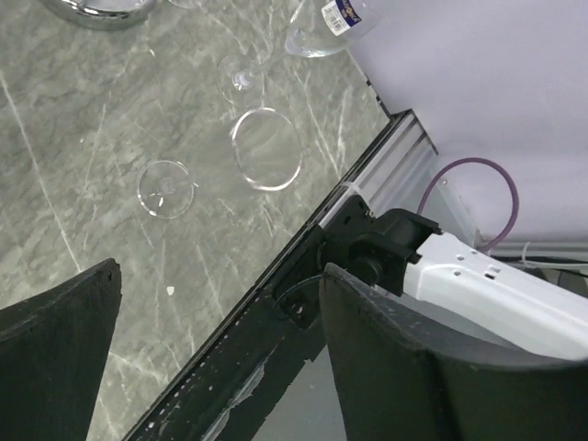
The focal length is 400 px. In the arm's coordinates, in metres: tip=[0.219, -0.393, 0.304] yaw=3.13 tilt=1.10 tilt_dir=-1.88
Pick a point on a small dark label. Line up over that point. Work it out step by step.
Small dark label: pixel (352, 18)
Where the gripper would land: (88, 271)
Error right in the picture ~ 0.152 m
Error up in the picture ~ 0.200 m
Picture right, in the arm's axes = (cos(yaw), sin(yaw)) = (cos(3.13), sin(3.13)) = (-1.000, 0.012)
Picture up, in the arm's axes = (-sin(yaw), cos(yaw)) = (-0.012, -1.000)
Move = error right * picture right + error up * picture up = 0.152 * (-1.000, 0.012) + 0.200 * (-0.012, -1.000) = (-0.154, -0.198) m
Target = tip + move = (0.219, -0.393) + (-0.154, -0.198) = (0.065, -0.591) m
Distance to move = sqrt((-0.154)**2 + (-0.198)**2) = 0.251 m
Lined up already (within 0.02 m)? 0.251 >= 0.02, so no
